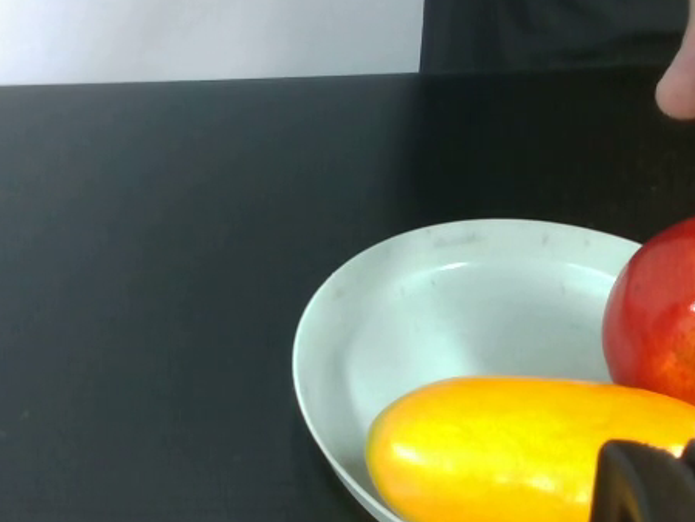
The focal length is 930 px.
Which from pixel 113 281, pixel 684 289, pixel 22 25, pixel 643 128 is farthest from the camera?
pixel 22 25

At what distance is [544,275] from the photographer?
40.5cm

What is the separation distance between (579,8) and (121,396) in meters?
0.414

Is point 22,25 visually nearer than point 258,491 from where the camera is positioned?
No

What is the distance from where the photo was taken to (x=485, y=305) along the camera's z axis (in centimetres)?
39.0

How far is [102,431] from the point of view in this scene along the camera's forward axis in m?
0.327

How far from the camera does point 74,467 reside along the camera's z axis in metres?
0.314

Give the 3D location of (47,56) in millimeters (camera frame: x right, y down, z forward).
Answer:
(-224, -152, 704)

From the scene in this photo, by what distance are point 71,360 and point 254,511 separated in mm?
102

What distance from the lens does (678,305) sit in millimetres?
303

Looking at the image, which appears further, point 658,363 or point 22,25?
point 22,25

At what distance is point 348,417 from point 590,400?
88mm

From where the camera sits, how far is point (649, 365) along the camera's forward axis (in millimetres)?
308

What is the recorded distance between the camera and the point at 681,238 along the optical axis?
0.317 metres

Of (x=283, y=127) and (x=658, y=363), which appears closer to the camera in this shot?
(x=658, y=363)

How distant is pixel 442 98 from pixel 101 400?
287mm

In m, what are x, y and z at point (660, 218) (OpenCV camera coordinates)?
(0.146, -0.020, 0.451)

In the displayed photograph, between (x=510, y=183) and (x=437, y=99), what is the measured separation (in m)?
0.091

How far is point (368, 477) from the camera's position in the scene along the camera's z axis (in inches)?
12.11

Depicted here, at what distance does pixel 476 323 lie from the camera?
38.2 centimetres

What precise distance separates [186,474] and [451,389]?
95mm

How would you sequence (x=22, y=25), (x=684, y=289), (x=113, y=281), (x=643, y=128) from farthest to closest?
1. (x=22, y=25)
2. (x=643, y=128)
3. (x=113, y=281)
4. (x=684, y=289)

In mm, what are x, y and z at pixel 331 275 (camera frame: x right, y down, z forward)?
(-7, 6, 377)
